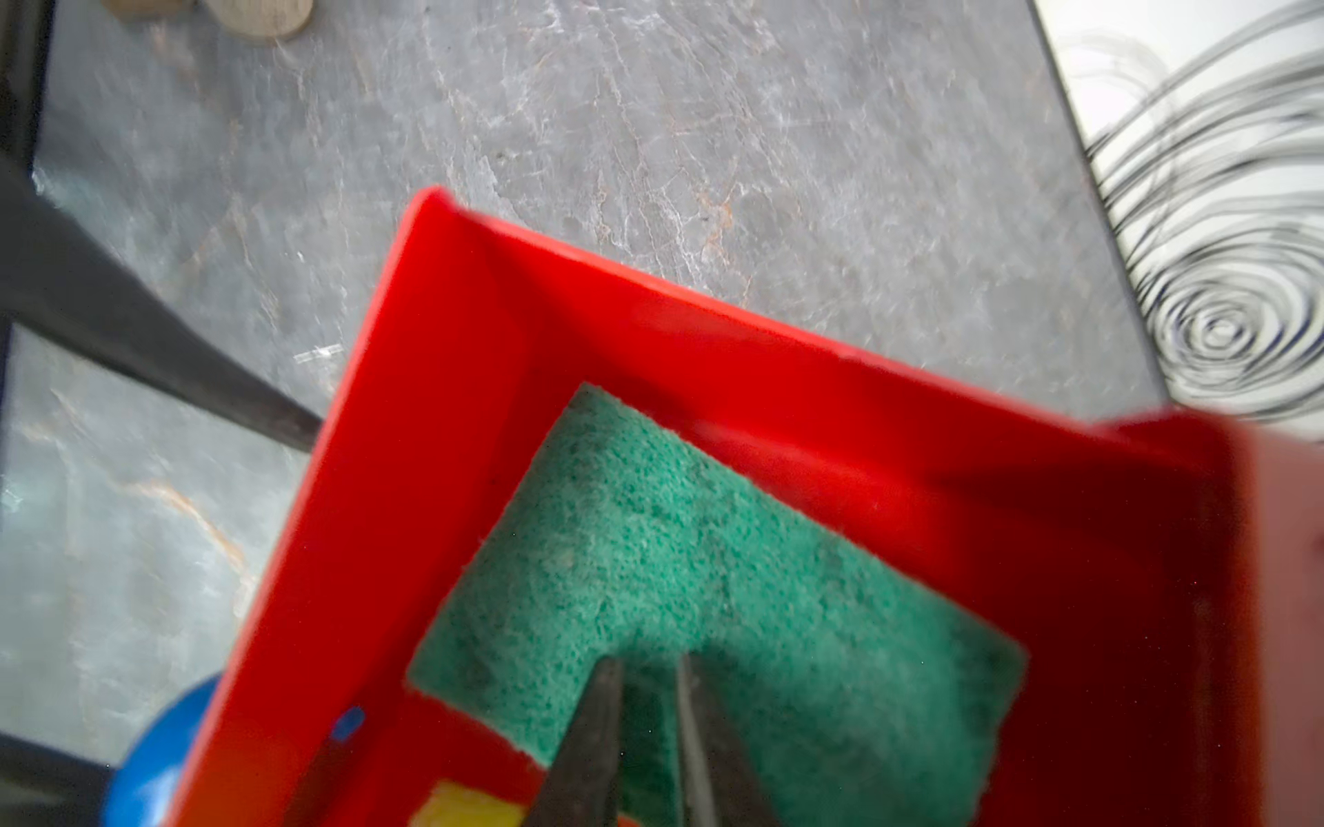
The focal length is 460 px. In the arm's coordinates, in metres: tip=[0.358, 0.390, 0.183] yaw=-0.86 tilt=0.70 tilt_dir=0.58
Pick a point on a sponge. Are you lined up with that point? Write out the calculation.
Sponge: at (650, 521)
Spot straight below the gripper: (645, 656)
Offset right in the image ≈ 0.001 m
Offset up in the image ≈ 0.030 m
Image right, in the arm's axes = (cos(yaw), sin(yaw)) = (cos(-0.86), sin(-0.86)) = (0.652, -0.758)
Image up, in the arm's axes = (-sin(yaw), cos(yaw)) = (0.758, 0.652)
Move = offset right × image right + offset up × image up = 0.001 × (0.652, -0.758) + 0.030 × (0.758, 0.652) = (0.023, 0.019) m
Target = tip + move = (0.358, 0.390) + (0.023, 0.019) = (0.381, 0.409) m
Length of the move = √(0.023² + 0.019²) = 0.030 m
Lined up (within 0.02 m)? 0.030 ≥ 0.02, so no
